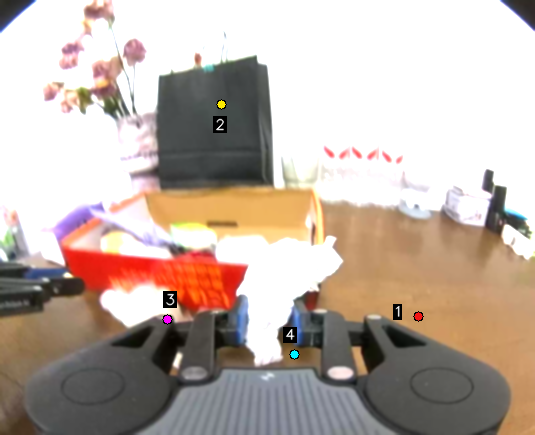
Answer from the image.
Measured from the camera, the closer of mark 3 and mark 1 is mark 3.
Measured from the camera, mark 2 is 44.9 cm away.
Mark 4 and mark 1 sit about 14.8 cm from each other.
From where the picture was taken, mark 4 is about 20.9 cm away.
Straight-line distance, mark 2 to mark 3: 48.0 cm.
